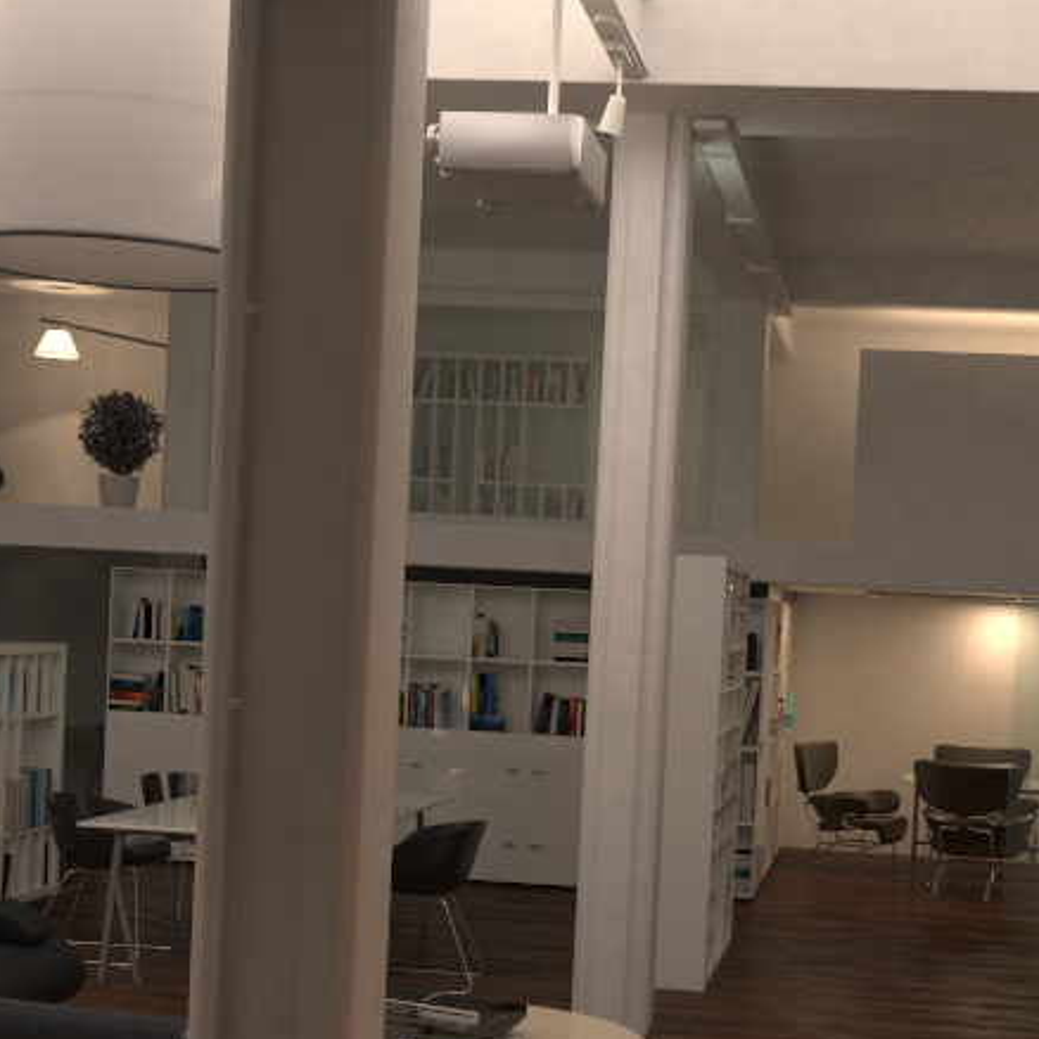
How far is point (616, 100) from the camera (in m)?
10.053
